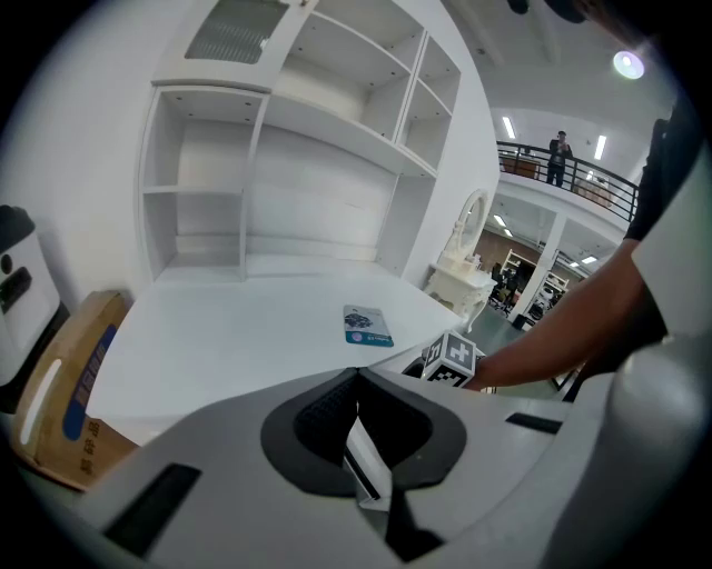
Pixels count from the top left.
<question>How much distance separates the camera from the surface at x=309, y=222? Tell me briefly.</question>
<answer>I'd say 70.2 cm.</answer>
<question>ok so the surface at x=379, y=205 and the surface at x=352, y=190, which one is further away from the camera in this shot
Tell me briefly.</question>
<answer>The surface at x=379, y=205 is farther.</answer>
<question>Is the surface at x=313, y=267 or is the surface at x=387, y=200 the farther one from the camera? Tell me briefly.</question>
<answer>The surface at x=387, y=200 sits farther back.</answer>
